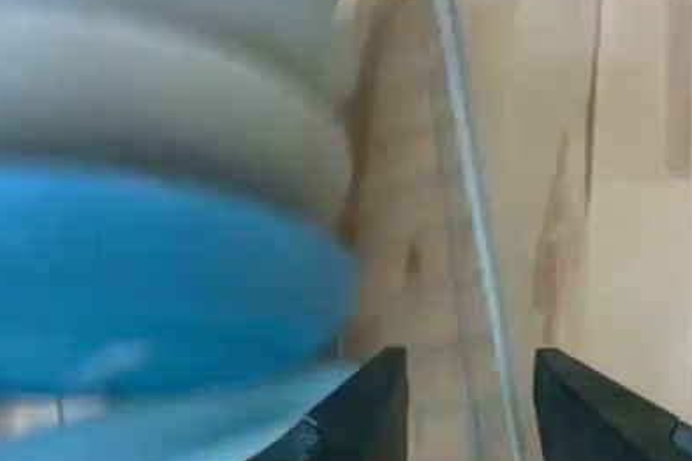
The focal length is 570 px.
Q: how to center the jaws on the white plate at pixel (50,80)? left or right, up or down, how much
I need it in cm. Reply in plain English.
A: In the wrist camera view, aligning the jaws with the white plate at pixel (50,80) takes a move of 10.2 cm to the left and 5.2 cm up.
Q: Is the blue plate at pixel (53,280) rightward of where the gripper currently is?
A: nope
Q: Is the gripper going to be short of the white plate at pixel (50,80) even after moving 10 cm in the direction it points?
A: nope
Q: For this image, determine the depth of the blue plate at pixel (53,280). I need it in cm. Reply in plain English.
A: The z-distance from the camera to the blue plate at pixel (53,280) is 14.0 cm.
